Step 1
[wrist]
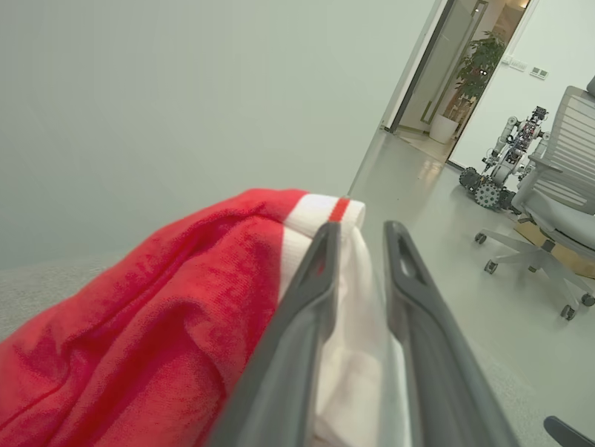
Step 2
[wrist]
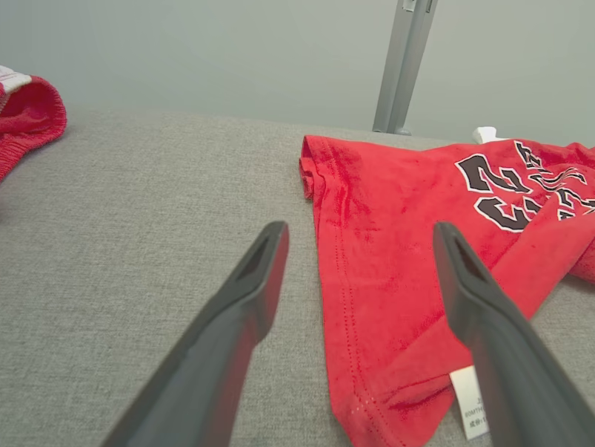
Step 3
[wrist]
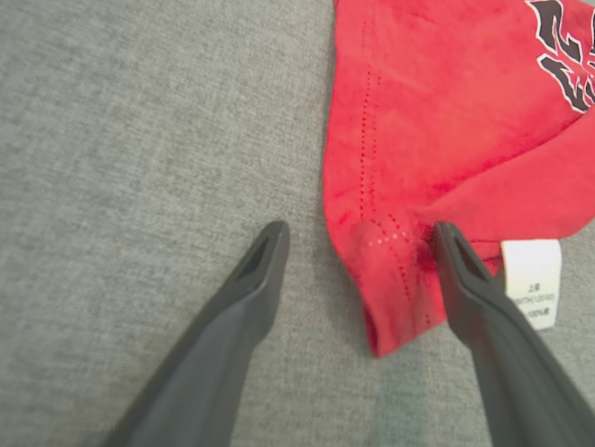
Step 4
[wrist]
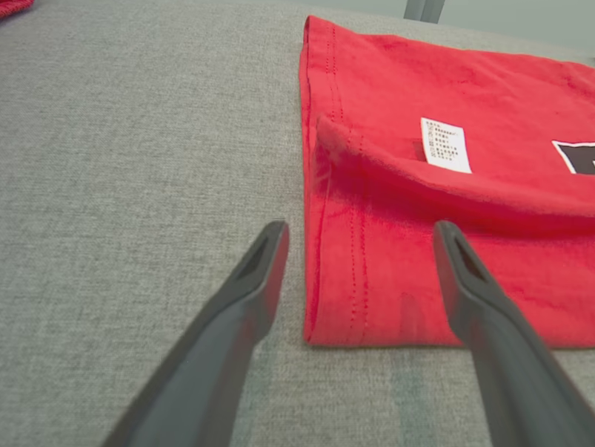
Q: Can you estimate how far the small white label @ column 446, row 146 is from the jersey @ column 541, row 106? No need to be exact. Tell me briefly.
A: About 0.10m.
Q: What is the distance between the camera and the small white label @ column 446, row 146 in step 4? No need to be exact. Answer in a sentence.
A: The camera is 0.18m from the small white label @ column 446, row 146 in step 4.
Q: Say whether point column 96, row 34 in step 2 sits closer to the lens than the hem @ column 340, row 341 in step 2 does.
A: no
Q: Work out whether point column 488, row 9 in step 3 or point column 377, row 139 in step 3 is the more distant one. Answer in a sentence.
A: Point column 488, row 9 in step 3 sits farther back.
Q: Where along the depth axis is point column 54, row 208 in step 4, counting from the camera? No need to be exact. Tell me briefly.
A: Around 0.15m.
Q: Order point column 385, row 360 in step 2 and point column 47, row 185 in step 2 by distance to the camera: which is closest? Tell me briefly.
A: Point column 385, row 360 in step 2.
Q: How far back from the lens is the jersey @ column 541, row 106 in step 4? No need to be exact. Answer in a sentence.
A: The camera is 0.22m from the jersey @ column 541, row 106 in step 4.
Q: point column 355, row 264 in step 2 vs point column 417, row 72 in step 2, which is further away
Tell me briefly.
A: Looks like point column 417, row 72 in step 2.
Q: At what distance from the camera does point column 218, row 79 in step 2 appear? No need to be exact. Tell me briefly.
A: Close to 0.63m.
